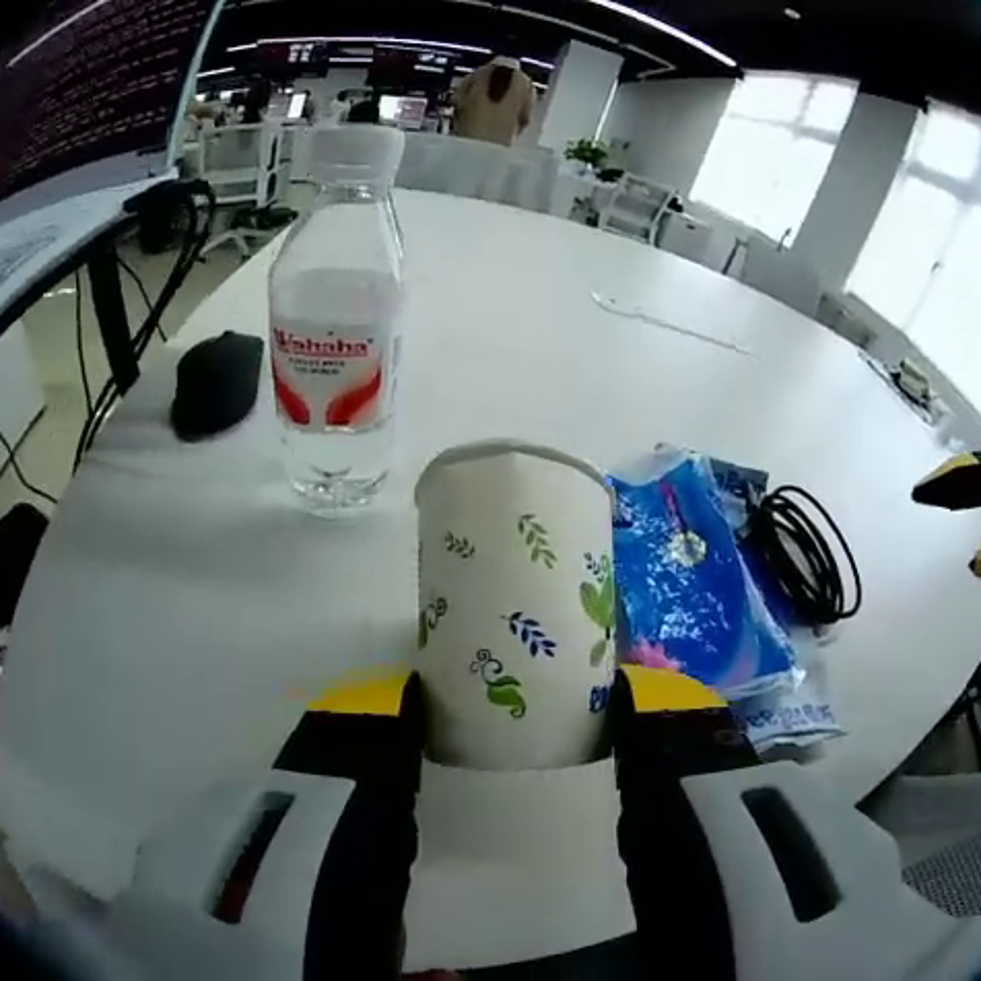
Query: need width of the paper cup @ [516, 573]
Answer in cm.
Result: The paper cup @ [516, 573]: about 4.9 centimeters.
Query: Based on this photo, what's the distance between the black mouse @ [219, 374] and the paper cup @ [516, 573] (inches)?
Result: Somewhere around 9.3 inches.
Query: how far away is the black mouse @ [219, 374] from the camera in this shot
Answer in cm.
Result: Its depth is about 21.7 centimeters.
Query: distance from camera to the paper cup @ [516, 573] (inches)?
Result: Maybe 3.8 inches.
